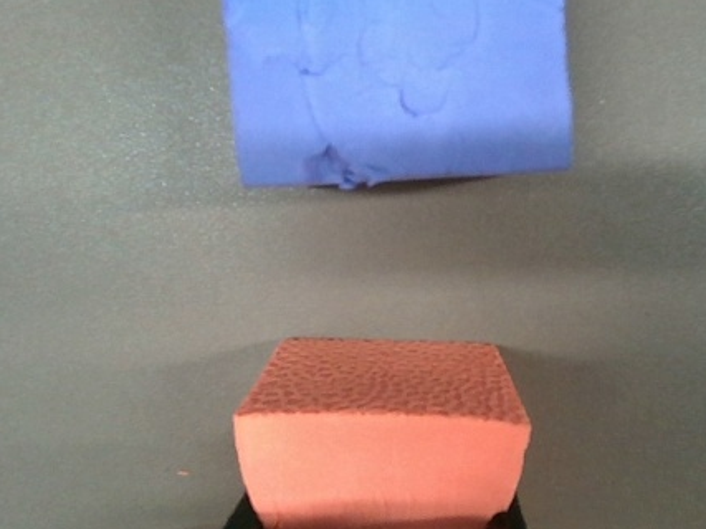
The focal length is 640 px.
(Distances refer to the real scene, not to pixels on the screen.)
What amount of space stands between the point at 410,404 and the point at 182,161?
9.2 cm

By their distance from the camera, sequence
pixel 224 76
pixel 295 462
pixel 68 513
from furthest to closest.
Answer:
pixel 68 513 → pixel 224 76 → pixel 295 462

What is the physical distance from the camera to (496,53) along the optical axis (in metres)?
0.113

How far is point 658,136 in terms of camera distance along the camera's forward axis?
166mm

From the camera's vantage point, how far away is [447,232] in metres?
0.175

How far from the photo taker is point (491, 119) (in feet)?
0.376

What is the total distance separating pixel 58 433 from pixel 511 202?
0.478 feet

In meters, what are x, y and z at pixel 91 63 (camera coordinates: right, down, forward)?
(-0.068, -0.053, 0.178)

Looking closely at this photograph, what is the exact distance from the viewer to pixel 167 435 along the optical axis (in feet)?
0.625

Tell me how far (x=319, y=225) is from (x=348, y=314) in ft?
0.085

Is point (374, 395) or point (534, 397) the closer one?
point (374, 395)

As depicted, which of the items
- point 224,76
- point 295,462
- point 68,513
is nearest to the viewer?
point 295,462

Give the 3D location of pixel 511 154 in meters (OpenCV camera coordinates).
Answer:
(0.029, -0.020, 0.115)

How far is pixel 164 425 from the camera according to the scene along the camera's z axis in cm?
19.0

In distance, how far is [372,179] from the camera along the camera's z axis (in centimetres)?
11.8

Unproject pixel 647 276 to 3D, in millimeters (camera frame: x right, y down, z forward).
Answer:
(82, 3, 171)

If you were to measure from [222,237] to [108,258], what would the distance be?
32 millimetres

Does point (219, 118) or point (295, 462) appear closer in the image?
point (295, 462)

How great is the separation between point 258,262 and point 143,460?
0.225 feet

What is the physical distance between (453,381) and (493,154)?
0.201 ft

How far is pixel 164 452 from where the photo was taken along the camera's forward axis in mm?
191

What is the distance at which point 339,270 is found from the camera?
0.589ft
